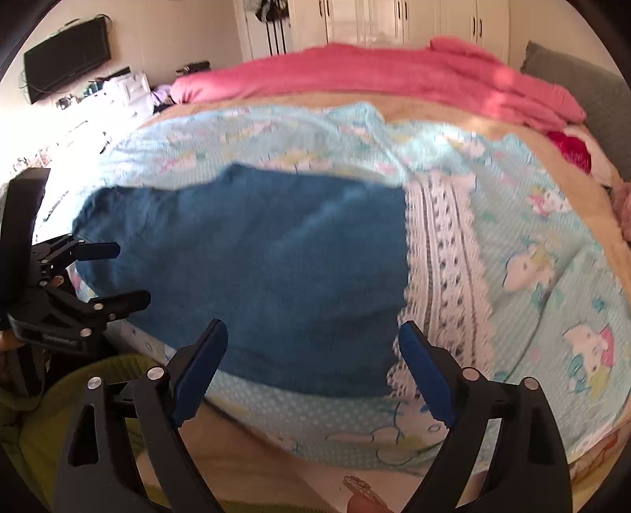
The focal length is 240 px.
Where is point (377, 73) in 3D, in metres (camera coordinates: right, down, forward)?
(0.210, -0.606, 0.594)

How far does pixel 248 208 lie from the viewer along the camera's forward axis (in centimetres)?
24.7

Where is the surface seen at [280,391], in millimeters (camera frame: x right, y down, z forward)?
(-22, 88, 145)

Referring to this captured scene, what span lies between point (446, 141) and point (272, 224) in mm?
351

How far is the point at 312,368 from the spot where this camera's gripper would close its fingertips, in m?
0.035

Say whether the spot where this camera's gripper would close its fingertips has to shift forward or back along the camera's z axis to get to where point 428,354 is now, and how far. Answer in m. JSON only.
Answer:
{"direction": "back", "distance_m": 0.049}

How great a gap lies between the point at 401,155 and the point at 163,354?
39.5cm

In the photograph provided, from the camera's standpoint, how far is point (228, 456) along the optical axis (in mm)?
172

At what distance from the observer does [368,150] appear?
340mm

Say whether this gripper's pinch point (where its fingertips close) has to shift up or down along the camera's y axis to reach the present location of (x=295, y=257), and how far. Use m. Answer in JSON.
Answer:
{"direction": "up", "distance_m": 0.038}

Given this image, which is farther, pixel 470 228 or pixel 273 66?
pixel 273 66

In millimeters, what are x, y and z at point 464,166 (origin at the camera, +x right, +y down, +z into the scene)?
(228, -140, 292)

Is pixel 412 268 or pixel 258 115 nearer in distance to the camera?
pixel 412 268

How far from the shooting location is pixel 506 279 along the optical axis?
0.163 m

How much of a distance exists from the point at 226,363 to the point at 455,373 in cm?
14.5

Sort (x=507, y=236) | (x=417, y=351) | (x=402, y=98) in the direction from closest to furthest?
(x=417, y=351) → (x=507, y=236) → (x=402, y=98)

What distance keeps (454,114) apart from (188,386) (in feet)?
2.600

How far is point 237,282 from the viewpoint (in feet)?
0.609

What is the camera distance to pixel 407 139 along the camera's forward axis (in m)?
0.363

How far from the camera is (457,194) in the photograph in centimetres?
20.0

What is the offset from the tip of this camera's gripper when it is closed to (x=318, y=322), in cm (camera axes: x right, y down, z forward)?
(0.3, 0.6, 3.0)

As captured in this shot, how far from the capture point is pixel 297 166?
31.3 cm

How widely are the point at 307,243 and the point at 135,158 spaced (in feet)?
1.875

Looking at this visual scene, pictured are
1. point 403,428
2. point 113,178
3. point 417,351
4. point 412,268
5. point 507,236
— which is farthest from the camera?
point 113,178

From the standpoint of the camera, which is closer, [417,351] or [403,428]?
[417,351]

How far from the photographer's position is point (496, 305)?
150 millimetres

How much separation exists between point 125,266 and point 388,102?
69.2 centimetres
